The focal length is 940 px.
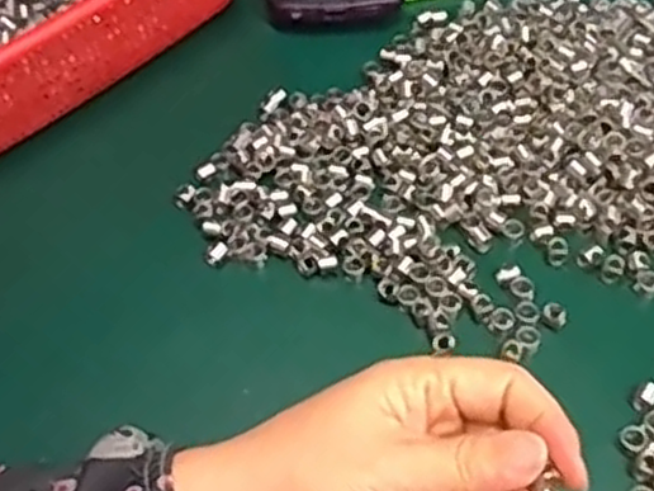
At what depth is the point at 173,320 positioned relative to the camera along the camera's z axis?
511 millimetres

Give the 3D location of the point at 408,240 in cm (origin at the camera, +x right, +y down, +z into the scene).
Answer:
(3.8, -0.2, 44.0)

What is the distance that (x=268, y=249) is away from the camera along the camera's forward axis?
0.445 meters

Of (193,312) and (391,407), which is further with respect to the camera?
(193,312)

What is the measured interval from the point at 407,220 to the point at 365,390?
6.02 inches

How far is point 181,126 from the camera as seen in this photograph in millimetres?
522

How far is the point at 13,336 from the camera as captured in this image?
1.657 ft

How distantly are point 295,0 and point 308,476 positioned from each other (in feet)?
1.061

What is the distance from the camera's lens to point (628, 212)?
436mm

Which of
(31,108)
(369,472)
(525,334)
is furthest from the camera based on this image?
(31,108)

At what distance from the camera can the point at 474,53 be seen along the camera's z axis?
506 mm

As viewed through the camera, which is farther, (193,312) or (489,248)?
(193,312)

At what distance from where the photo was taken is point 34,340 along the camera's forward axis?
1.661 ft

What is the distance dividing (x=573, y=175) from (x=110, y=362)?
0.261 meters

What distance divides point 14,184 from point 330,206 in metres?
0.180

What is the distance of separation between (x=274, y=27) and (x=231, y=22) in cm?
2.6

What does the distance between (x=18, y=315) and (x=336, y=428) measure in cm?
26.6

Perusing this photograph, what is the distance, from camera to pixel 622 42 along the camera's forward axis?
496mm

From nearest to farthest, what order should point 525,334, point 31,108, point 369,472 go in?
point 369,472, point 525,334, point 31,108

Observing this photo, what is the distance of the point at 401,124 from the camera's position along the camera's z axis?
47.9cm

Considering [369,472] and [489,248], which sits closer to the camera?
[369,472]

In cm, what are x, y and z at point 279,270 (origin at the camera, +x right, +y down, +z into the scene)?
(-2.6, 1.4, 50.3)

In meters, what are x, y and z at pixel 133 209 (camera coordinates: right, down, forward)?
(-0.106, -0.019, 0.512)
